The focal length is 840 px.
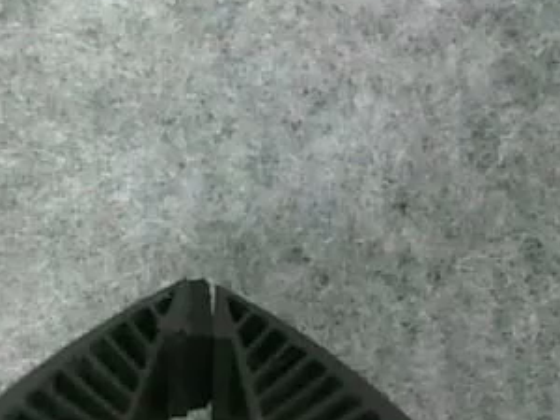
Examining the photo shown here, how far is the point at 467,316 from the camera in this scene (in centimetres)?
14.5

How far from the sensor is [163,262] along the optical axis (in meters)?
0.142

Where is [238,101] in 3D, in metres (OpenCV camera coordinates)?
(-0.007, -0.019, 0.146)

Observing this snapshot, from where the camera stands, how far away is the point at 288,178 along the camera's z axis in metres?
0.145

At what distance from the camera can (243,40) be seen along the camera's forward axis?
0.147 metres

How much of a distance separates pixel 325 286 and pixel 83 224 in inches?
1.67

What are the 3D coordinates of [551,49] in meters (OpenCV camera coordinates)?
(0.049, -0.029, 0.150)

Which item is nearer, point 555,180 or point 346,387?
point 346,387

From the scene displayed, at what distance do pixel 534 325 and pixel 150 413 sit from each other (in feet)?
0.233

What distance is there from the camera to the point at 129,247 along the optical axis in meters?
0.142

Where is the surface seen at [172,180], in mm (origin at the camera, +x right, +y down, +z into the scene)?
(-18, -5, 144)

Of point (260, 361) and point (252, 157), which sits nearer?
point (260, 361)

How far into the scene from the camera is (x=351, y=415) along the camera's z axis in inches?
3.89

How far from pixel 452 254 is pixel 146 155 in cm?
5.5

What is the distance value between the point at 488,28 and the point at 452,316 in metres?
0.051

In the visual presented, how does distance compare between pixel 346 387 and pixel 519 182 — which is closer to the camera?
pixel 346 387

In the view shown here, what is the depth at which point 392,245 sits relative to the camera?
0.477 ft

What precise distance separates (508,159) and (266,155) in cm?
4.3

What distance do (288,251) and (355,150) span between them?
2.1cm

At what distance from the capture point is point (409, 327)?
14.4 cm

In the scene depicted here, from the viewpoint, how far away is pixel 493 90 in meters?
0.149
